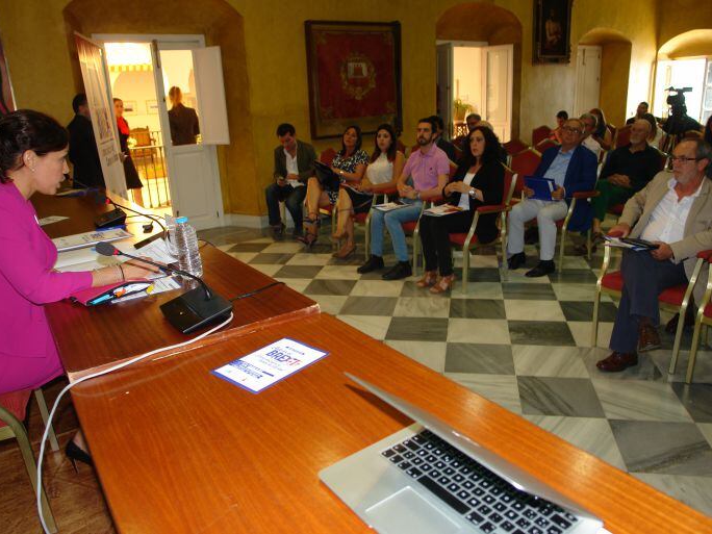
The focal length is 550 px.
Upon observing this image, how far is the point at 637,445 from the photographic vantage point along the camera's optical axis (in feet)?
7.49

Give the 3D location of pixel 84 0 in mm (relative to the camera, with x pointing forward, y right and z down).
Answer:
(5415, -2661, -2616)

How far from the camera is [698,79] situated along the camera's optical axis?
10.8 m

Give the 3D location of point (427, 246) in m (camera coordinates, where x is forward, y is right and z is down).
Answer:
(4.24, 0.55, -0.16)

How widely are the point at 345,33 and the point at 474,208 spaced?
3513 millimetres

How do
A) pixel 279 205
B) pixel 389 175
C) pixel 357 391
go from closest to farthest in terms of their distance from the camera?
pixel 357 391 → pixel 389 175 → pixel 279 205

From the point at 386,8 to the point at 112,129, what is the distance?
364cm

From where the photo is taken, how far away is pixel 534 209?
446cm

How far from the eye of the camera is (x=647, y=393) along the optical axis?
2.65 metres

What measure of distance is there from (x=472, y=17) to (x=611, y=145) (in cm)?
303

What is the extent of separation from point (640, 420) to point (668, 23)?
1078cm

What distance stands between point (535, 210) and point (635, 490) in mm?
3744

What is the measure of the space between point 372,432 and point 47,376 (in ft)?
4.59

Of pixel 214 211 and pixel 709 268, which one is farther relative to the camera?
pixel 214 211

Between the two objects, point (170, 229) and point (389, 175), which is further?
point (389, 175)

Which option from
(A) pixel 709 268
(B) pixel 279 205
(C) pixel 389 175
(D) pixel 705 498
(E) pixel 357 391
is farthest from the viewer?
(B) pixel 279 205

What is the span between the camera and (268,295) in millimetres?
1893

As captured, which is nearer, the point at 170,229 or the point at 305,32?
the point at 170,229

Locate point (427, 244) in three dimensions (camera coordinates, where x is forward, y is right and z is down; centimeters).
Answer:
(423, 55, -18)

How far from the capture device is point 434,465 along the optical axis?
3.17 feet

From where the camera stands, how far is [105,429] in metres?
1.19

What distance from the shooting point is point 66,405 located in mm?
2656

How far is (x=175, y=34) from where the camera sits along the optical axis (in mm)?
6188
